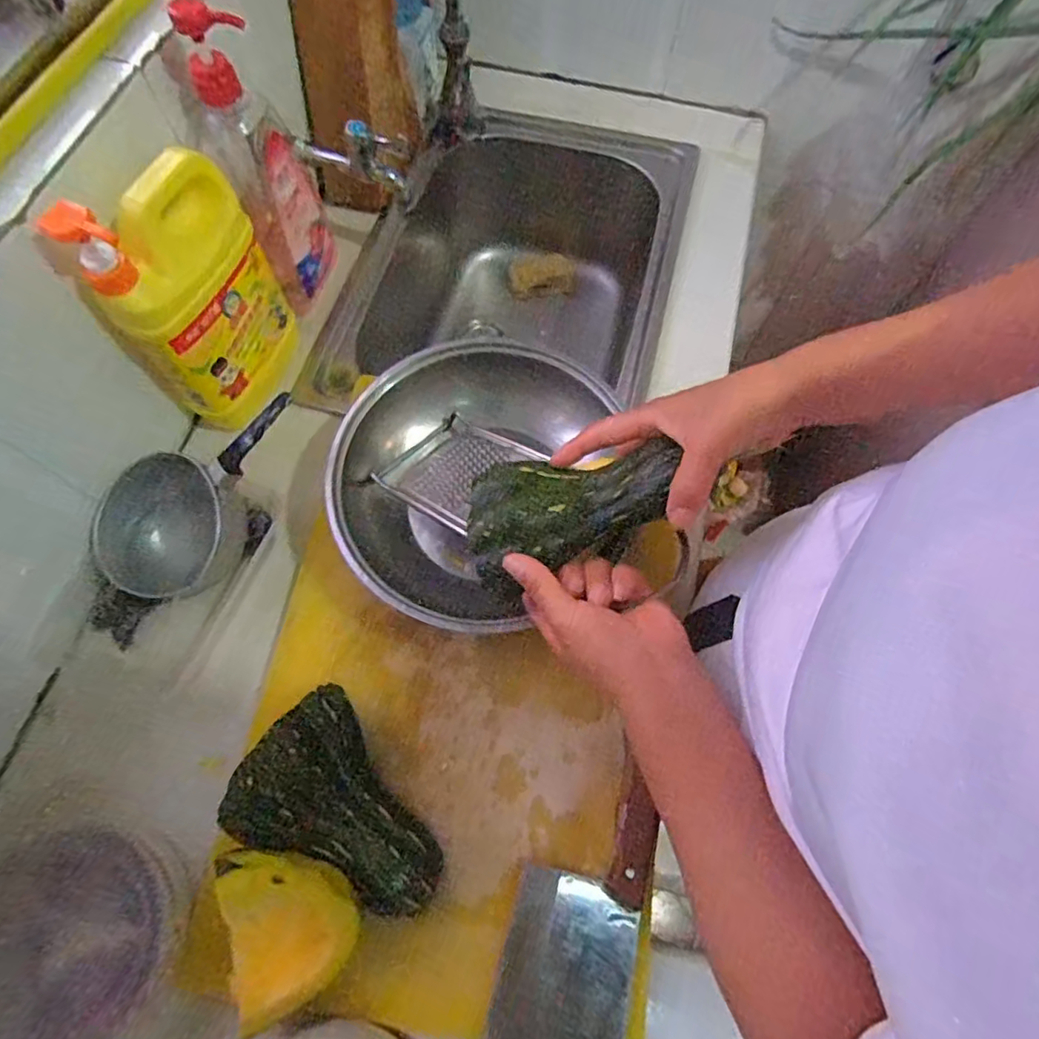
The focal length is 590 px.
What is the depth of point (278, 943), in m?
0.350
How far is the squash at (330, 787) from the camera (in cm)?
43.6
